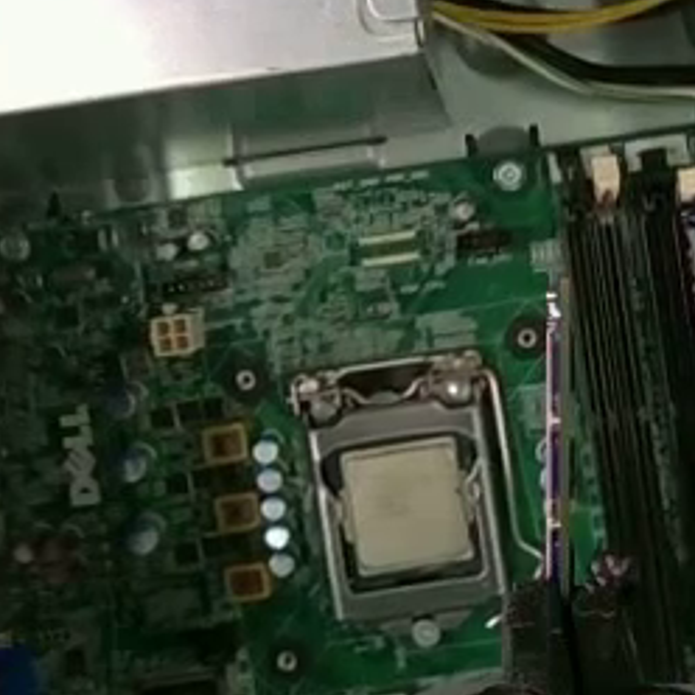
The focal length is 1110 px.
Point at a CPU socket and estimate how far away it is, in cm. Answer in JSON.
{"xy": [410, 458], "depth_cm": 28.7}
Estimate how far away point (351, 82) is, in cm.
17.5
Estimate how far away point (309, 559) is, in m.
0.29
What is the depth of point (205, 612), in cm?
29.1
